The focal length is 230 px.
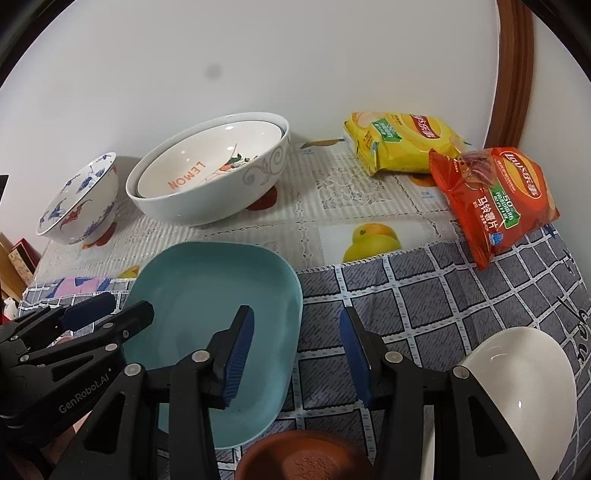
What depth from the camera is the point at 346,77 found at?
28.0 centimetres

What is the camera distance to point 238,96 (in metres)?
0.287

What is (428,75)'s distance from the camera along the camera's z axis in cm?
27.0

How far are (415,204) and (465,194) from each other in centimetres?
6.5

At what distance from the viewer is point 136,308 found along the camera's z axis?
0.127 meters

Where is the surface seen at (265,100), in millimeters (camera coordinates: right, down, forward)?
(-44, -204, 297)

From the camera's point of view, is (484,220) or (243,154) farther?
(243,154)

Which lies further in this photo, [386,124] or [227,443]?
[386,124]

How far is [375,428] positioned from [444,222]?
7.55 inches

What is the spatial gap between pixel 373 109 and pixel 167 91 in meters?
0.319

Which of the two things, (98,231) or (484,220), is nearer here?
(484,220)

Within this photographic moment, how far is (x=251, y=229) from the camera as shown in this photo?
21.6cm

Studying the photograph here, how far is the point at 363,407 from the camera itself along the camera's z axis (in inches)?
4.40

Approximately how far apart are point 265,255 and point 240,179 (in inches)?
2.66

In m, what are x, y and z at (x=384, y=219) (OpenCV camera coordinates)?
(0.085, -0.020, 0.211)

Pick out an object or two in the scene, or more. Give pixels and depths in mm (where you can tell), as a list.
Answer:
- red chip bag (497, 199)
- brown dish (307, 461)
- teal square plate (216, 309): 155 mm
- white bowl (520, 393)
- yellow snack bag (402, 146): 231 mm

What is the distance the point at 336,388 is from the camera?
0.122 m

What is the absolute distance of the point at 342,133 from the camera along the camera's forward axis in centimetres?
34.3
